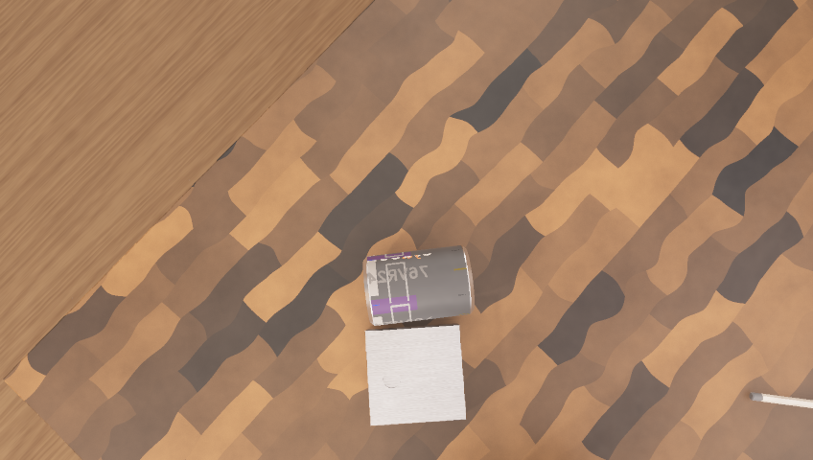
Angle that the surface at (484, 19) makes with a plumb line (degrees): 90
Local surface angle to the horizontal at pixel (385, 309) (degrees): 34
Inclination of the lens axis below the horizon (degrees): 84
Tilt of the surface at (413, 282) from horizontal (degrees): 5
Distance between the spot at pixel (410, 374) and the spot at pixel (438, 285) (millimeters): 107
